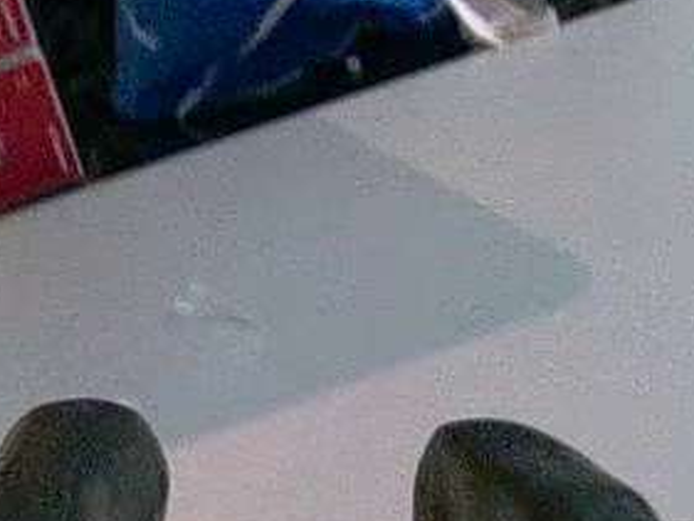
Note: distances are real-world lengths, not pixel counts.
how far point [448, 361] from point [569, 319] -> 5.0 cm.
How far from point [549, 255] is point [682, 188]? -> 7.8 cm.
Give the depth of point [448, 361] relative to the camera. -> 40.2 cm.
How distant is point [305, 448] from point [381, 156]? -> 29.9 cm.
